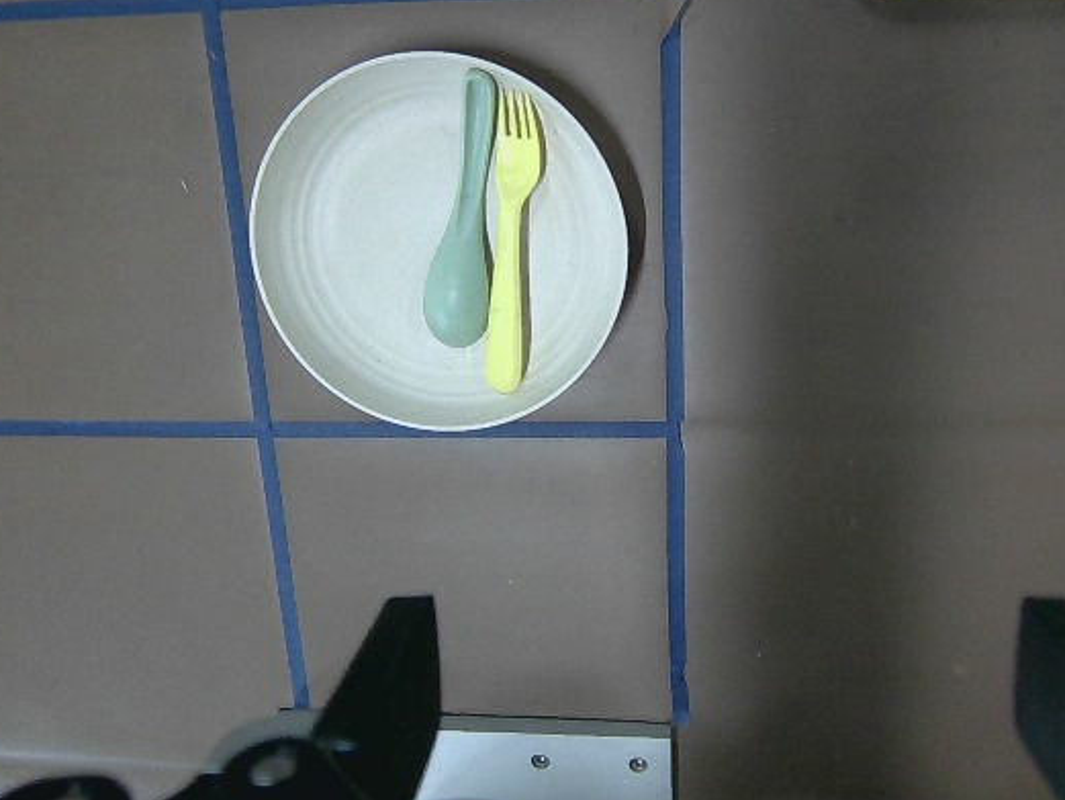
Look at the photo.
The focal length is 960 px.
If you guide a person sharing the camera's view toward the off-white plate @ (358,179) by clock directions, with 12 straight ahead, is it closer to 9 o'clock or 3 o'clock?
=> 9 o'clock.
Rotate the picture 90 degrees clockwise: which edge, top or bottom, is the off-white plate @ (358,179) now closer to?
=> Top.
